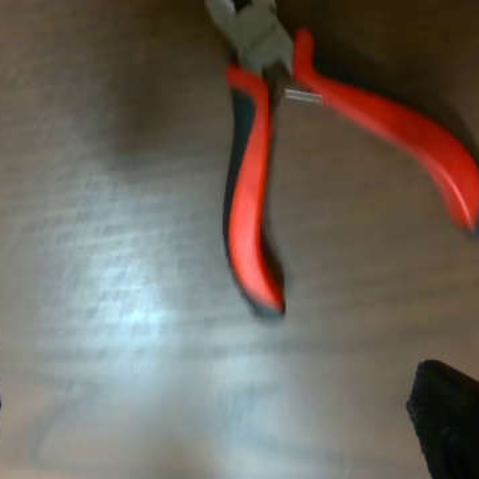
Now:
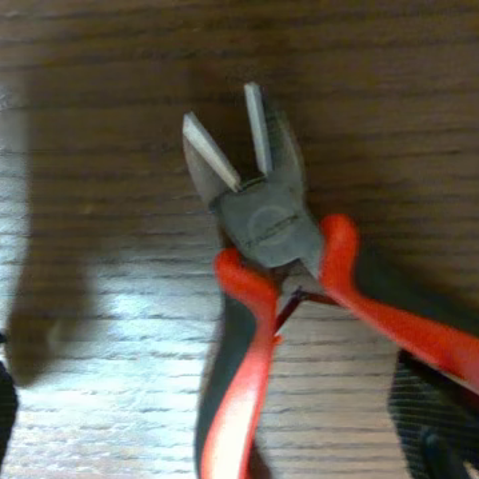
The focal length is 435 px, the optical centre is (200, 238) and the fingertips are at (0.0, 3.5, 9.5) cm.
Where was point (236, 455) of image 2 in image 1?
[253, 221]
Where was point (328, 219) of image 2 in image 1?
[295, 32]
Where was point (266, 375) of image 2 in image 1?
[268, 150]
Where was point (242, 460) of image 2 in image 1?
[255, 229]
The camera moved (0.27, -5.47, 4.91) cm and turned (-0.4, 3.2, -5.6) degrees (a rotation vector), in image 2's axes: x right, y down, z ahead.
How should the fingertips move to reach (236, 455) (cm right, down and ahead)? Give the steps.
In image 1: (253, 221)
Lens distortion: small
Without the rotation = (253, 221) rotated by (0.4, -3.2, 5.6) degrees = (230, 222)
Parallax in y = 222 - 455 = -233 px
Pixels from centre = 222 - 238 = -16 px
Depth = (focal length * move down - pixels from centre * move ahead) / parallax = (435 * (-5.47) - (-16) * 4.91) / (-233) = (-2379.45 - (-78.56)) / (-233) = -2300.89 / (-233) = 9.9 cm
Right of the camera = (x - centre x) * depth / focal length = (236 - 200) * 9.9 / 435 = 0.8 cm
Down from the camera = (y - centre y) * depth / focal length = (455 - 238) * 9.9 / 435 = 4.9 cm
From the fingertips = (right, down, depth) - fingertips = (0.8, 4.9, 9.9) - (0.0, 3.5, 9.5) = (0.8, 1.4, 0.4) cm
Between the fingers? maybe
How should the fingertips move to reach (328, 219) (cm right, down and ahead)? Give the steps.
In image 1: (295, 32)
Lens distortion: small
Without the rotation = (295, 32) rotated by (0.4, -3.2, 5.6) degrees = (290, 40)
Parallax in y = 40 - 219 = -179 px
Pixels from centre = 40 - 238 = -198 px
Depth = (focal length * move down - pixels from centre * move ahead) / parallax = (435 * (-5.47) - (-198) * 4.91) / (-179) = (-2379.45 - (-972.18)) / (-179) = -1407.27 / (-179) = 7.9 cm
Right of the camera = (x - centre x) * depth / focal length = (328 - 200) * 7.9 / 435 = 2.3 cm
Down from the camera = (y - centre y) * depth / focal length = (219 - 238) * 7.9 / 435 = -0.3 cm
From the fingertips = (right, down, depth) - fingertips = (2.3, -0.3, 7.9) - (0.0, 3.5, 9.5) = (2.3, -3.8, -1.6) cm
Between the fingers? no
